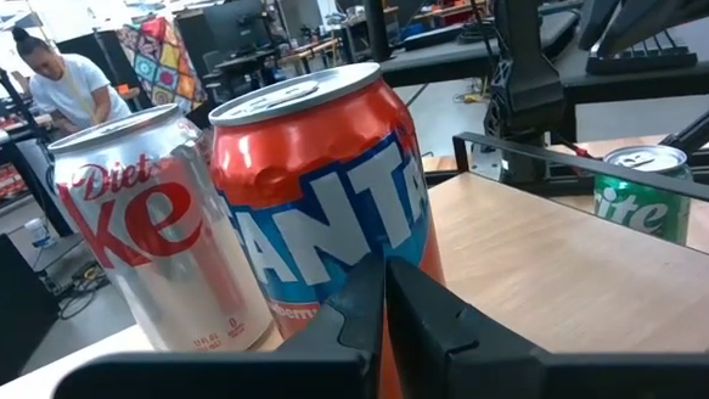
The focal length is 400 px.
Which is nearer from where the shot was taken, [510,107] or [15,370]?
[510,107]

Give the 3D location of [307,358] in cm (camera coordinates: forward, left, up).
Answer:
(3.4, 0.4, -1.4)

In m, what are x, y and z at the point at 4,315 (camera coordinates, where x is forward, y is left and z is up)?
(1.907, 1.745, -0.579)

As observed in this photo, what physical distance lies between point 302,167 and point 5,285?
263.8 centimetres

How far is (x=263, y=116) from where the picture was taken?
9.9 centimetres

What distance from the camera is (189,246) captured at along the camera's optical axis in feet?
0.55

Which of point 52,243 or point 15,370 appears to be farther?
point 52,243

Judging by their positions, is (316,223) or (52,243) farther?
(52,243)

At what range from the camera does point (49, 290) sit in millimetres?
2437

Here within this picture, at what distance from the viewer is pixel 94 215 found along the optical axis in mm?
150

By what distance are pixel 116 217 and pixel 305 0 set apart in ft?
17.33

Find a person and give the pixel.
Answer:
[60,83]

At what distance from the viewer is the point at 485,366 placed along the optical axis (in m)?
0.05

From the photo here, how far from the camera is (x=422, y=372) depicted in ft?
0.23

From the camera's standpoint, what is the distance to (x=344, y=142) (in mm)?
98

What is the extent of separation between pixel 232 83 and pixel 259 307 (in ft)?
13.49

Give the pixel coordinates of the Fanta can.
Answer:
(410, 254)

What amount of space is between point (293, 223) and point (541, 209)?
0.20m

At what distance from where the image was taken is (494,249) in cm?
22.6
